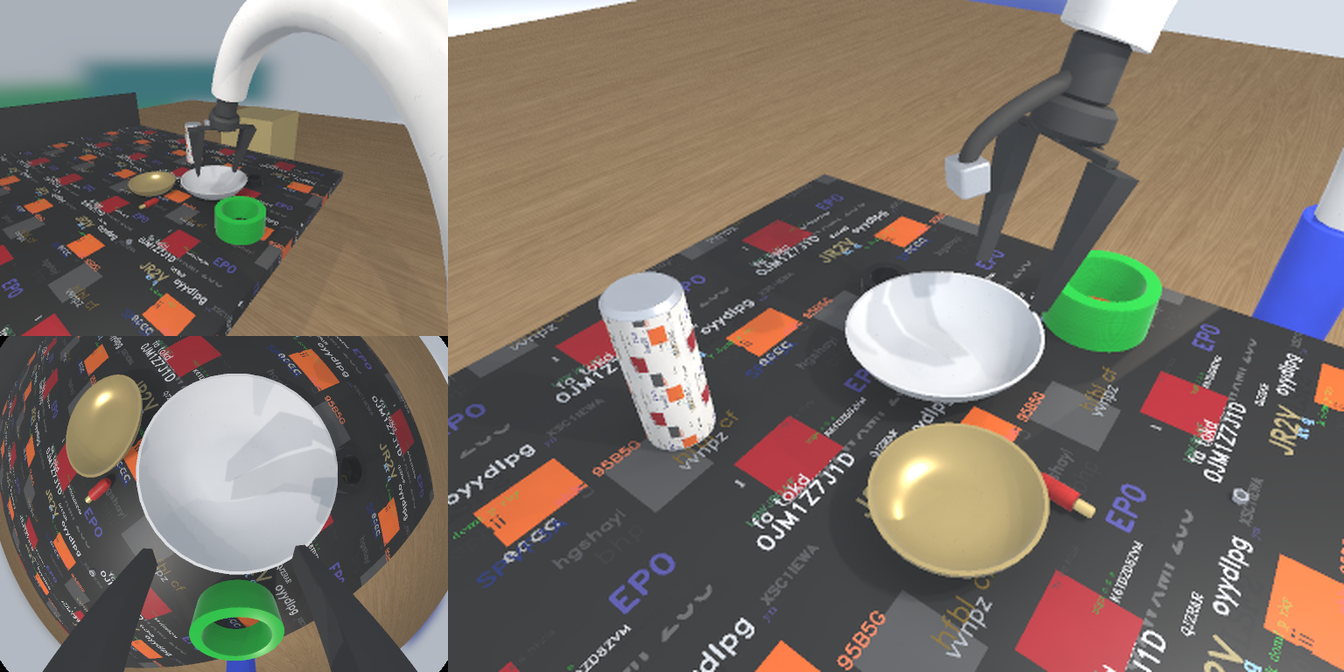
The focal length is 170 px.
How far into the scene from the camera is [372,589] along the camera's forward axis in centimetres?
87.7

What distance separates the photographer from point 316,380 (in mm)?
144

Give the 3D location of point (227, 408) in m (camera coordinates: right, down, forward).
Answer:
(0.004, -0.090, 0.142)

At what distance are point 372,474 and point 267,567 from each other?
0.589 feet

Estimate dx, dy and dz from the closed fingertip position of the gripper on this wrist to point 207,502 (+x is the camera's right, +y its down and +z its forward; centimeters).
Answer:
(-1.7, -3.2, 7.1)

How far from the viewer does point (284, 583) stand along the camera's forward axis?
0.587ft

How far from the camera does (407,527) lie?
16.1 centimetres

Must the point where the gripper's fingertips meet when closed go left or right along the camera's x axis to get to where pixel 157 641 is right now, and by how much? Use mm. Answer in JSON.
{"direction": "left", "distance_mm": 112}

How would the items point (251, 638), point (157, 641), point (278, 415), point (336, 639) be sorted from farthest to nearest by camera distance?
point (157, 641), point (251, 638), point (278, 415), point (336, 639)

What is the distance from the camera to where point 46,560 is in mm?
202

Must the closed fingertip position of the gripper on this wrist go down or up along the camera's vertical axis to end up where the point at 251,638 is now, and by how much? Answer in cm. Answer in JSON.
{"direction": "down", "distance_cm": 14.0}

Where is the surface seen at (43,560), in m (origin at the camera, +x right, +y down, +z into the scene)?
(-0.395, 0.123, 0.204)

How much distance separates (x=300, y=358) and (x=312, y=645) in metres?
1.771

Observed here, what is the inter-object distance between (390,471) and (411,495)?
0.264 ft

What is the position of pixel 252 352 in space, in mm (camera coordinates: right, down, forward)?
(34, -180, 143)

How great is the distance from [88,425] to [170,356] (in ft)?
0.447

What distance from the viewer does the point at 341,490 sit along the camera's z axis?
0.473 feet

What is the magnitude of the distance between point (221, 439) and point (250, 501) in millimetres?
66

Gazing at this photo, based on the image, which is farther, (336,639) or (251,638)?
(251,638)

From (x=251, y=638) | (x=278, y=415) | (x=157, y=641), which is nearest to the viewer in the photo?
(x=278, y=415)

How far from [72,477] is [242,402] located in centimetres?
24.5

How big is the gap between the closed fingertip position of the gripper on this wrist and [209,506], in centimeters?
7.8

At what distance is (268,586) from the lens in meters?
0.180

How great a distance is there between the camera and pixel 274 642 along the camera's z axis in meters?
0.139

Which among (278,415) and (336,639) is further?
(278,415)

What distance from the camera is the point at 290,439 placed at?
0.475ft

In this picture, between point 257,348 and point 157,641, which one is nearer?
point 257,348
